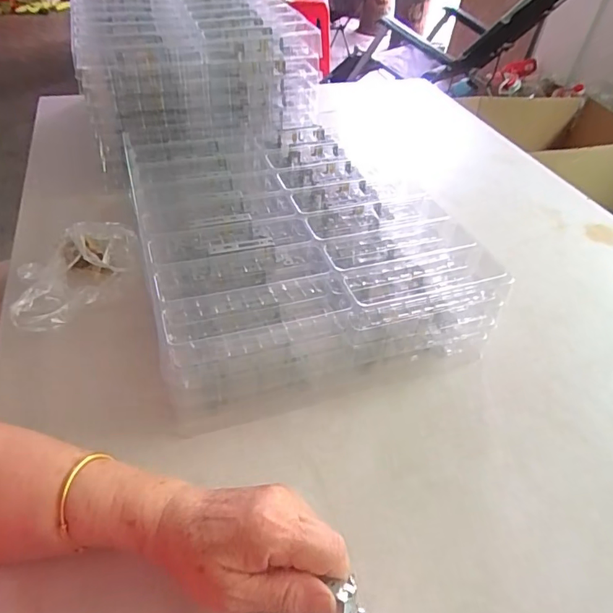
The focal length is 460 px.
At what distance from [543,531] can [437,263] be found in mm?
268

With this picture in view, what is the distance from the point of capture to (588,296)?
24.74 inches

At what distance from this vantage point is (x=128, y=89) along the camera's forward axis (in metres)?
0.647

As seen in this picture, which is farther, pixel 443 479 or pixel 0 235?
pixel 0 235

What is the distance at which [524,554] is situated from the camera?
0.379 m

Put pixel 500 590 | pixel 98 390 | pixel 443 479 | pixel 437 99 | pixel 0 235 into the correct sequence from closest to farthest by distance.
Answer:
pixel 500 590 < pixel 443 479 < pixel 98 390 < pixel 437 99 < pixel 0 235

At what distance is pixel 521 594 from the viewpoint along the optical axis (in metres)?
0.356

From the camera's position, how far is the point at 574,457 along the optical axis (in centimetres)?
44.5

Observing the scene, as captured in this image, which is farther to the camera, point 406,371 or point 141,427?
point 406,371

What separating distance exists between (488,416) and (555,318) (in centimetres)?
20.0

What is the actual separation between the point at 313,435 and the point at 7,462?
0.809ft

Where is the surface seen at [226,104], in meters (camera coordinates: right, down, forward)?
(-0.122, -0.309, 0.707)

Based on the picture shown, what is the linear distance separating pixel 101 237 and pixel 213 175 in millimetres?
159

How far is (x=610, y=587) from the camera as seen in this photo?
1.194 feet

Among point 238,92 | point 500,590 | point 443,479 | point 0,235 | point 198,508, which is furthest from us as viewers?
point 0,235

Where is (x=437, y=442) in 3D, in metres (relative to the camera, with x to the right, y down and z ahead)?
(0.126, 0.131, 0.447)

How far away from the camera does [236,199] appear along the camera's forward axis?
55.4 cm

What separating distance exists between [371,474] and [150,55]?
0.601m

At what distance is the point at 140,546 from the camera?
1.020ft

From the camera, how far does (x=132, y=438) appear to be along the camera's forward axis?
0.428m

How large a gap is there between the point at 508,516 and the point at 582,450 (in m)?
0.115

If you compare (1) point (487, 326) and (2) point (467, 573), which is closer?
(2) point (467, 573)

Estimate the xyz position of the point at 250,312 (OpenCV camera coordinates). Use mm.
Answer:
(-54, 5, 445)
